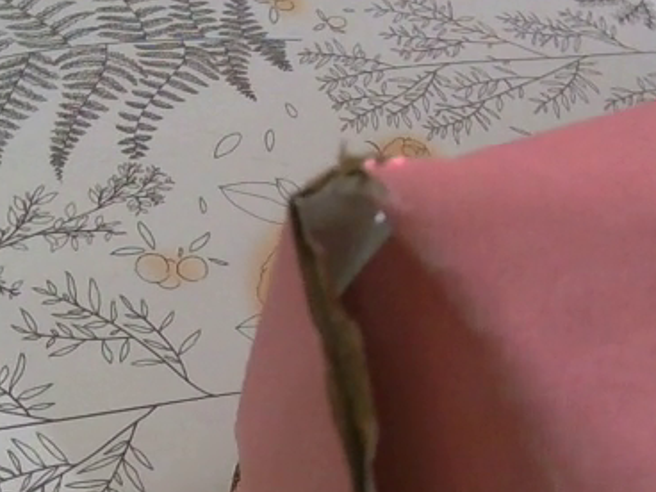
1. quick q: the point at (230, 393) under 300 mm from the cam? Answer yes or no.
Yes.
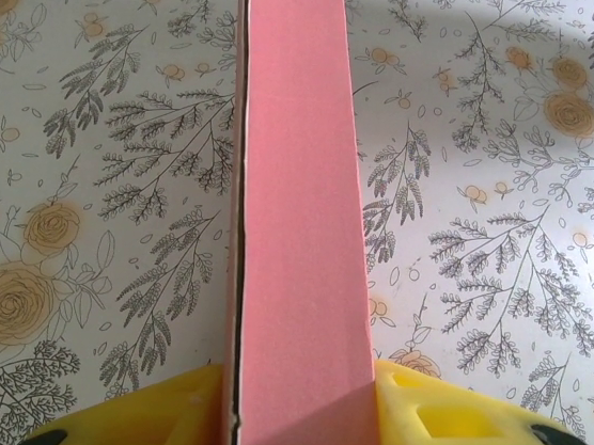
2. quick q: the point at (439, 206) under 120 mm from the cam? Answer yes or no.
No.
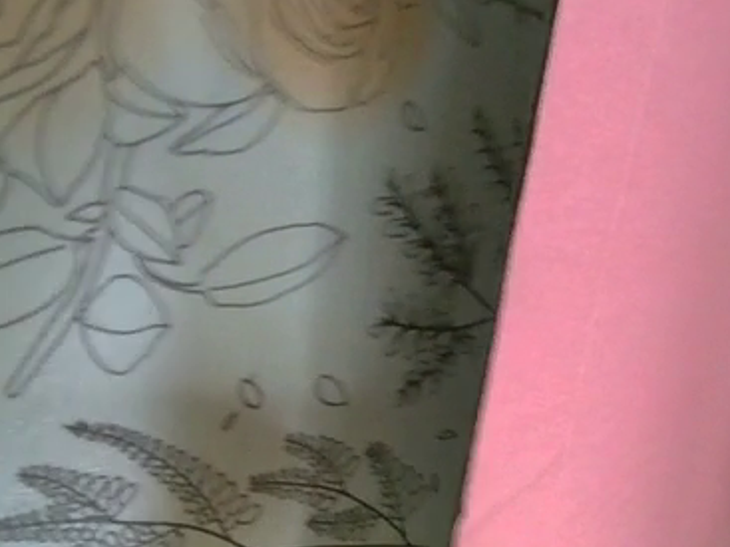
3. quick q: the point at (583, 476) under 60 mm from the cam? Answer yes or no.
No.
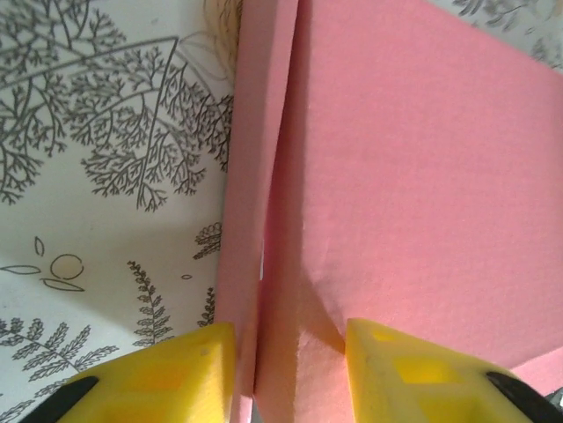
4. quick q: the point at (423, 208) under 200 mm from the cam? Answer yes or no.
Yes.
